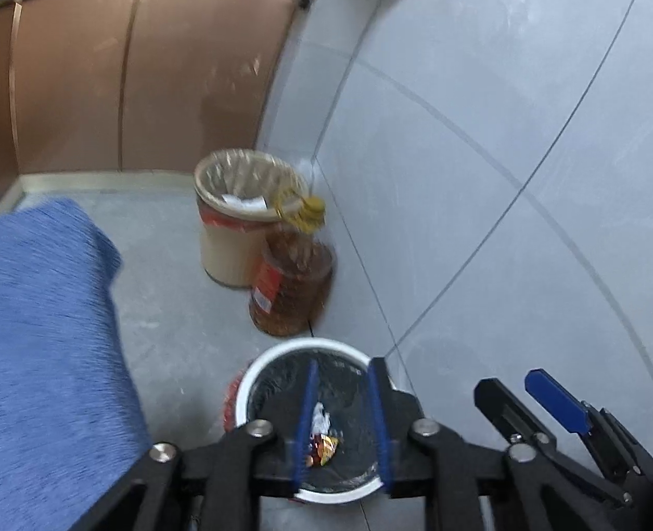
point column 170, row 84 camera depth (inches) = 29
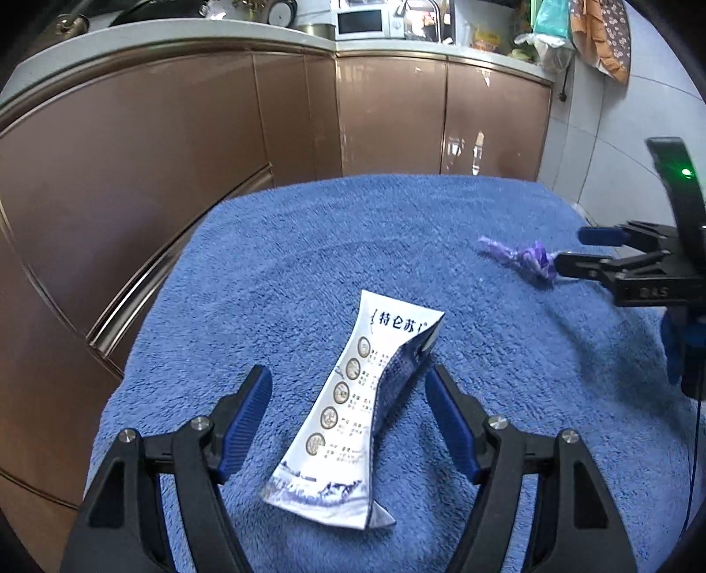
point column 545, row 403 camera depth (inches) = 5
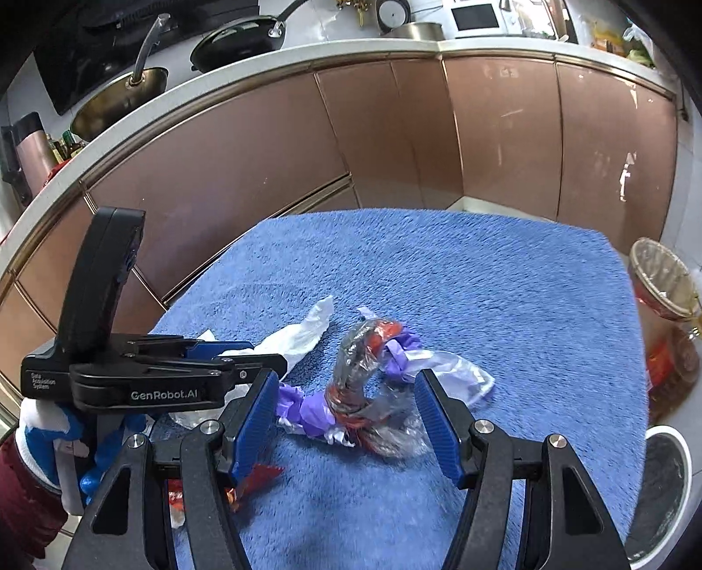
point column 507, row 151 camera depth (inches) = 30
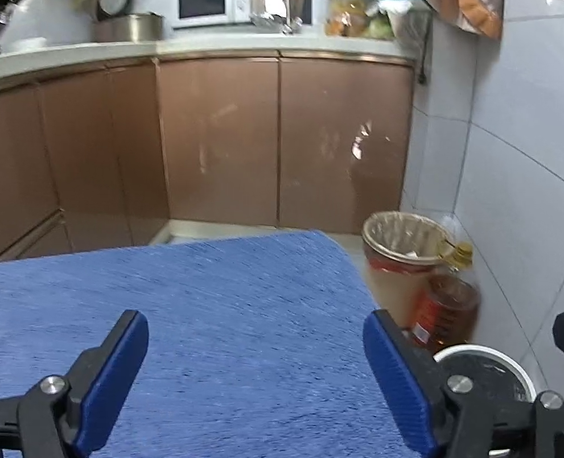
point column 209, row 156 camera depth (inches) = 49
